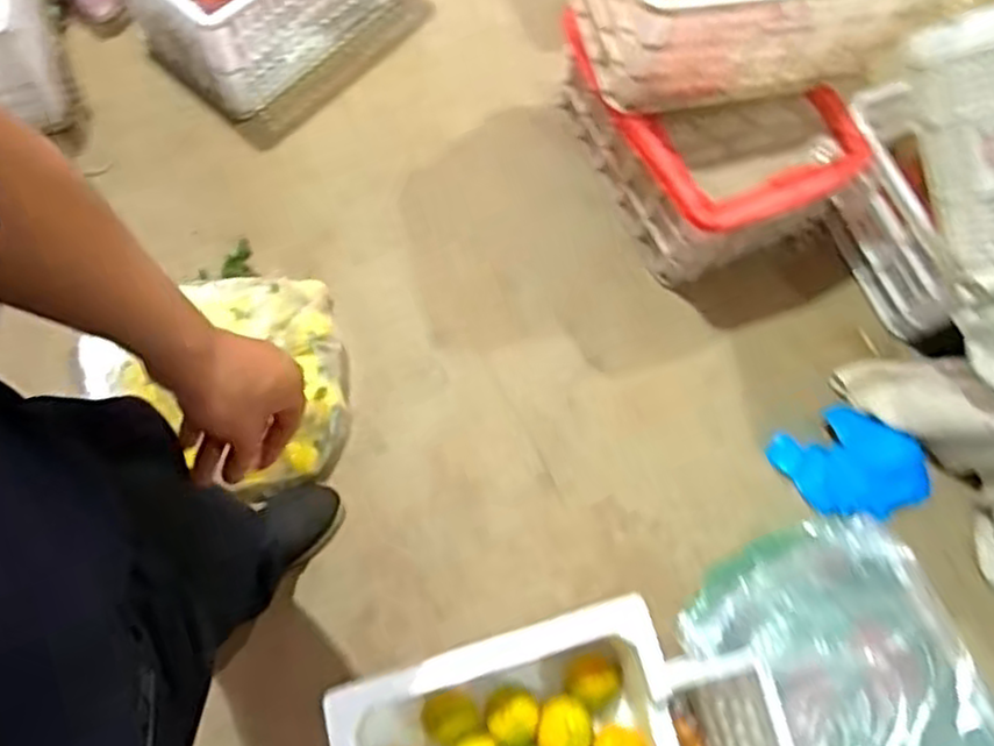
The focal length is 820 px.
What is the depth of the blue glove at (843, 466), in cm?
140.8
